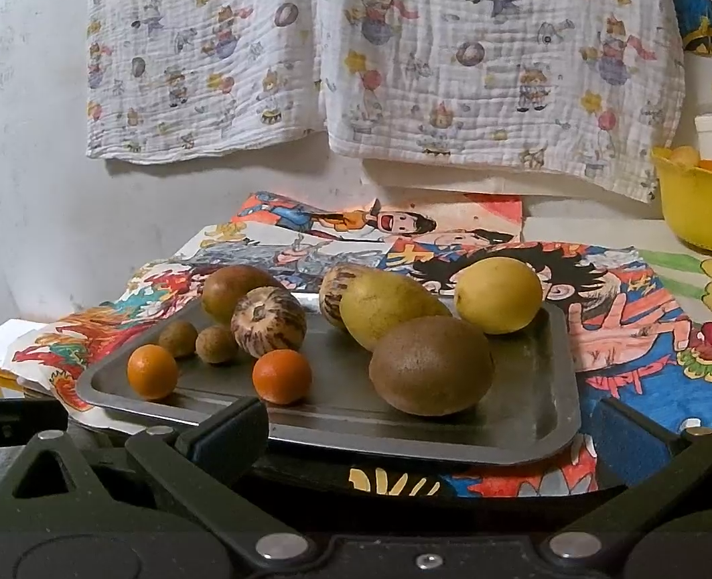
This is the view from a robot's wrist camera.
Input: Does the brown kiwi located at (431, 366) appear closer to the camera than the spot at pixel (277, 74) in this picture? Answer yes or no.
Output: yes
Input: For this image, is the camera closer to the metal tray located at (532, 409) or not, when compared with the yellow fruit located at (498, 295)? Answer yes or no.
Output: yes
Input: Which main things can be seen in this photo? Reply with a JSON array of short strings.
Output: ["metal tray", "assorted round and oval fruits", "colourful cartoon-printed covering", "white patterned cloth", "yellow container", "black gripper"]
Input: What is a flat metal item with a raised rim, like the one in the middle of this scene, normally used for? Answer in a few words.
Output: holding, carrying or serving food
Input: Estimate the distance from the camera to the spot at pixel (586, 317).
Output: 35 cm
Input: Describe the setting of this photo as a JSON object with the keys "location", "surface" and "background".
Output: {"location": "indoors", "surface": "table with a colourful cartoon-printed covering", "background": "pale wall with a hanging white patterned cloth"}
